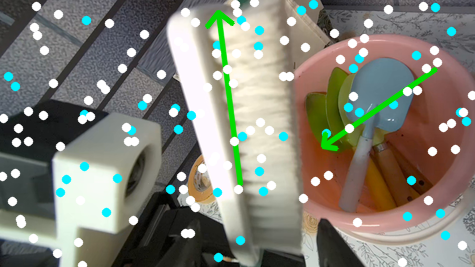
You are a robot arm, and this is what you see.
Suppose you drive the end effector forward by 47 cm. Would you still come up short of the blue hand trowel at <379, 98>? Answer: no
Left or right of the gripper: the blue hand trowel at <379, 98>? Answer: right
